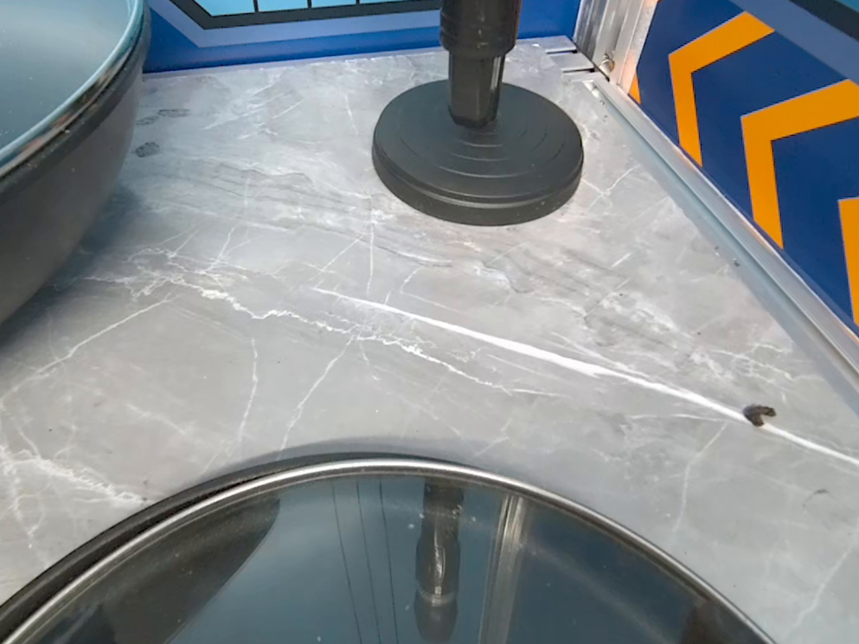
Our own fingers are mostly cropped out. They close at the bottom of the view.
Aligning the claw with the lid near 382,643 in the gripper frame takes 5 millimeters to the left and 61 millimeters down.
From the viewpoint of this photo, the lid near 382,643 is 160 millimeters away.
